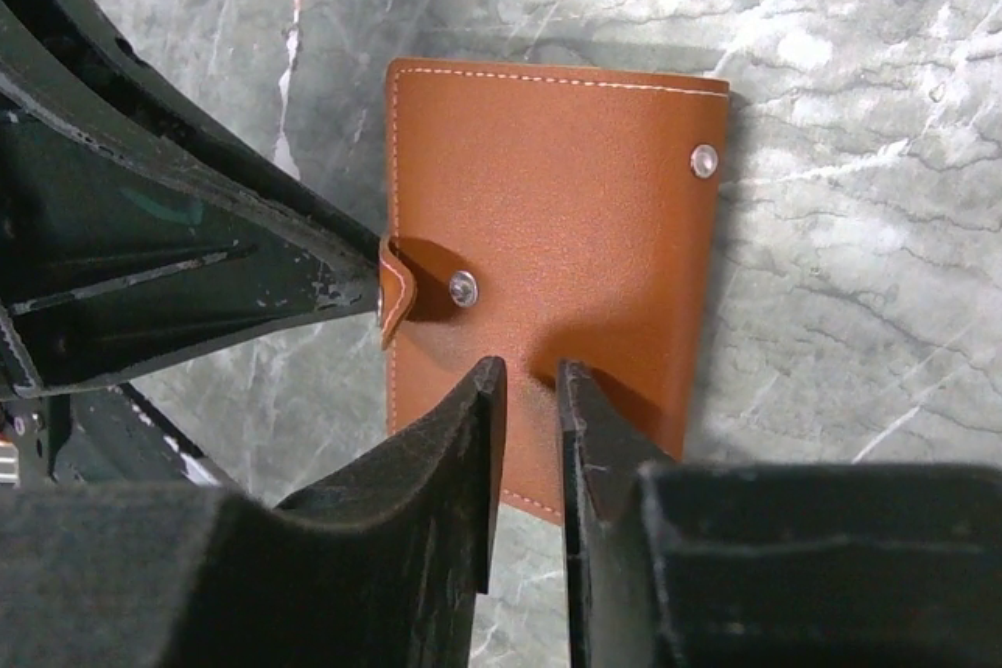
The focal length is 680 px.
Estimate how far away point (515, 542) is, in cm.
19.1
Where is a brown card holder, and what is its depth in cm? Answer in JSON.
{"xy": [556, 192], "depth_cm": 14.4}
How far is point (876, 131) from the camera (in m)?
0.126
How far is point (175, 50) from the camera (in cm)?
24.6
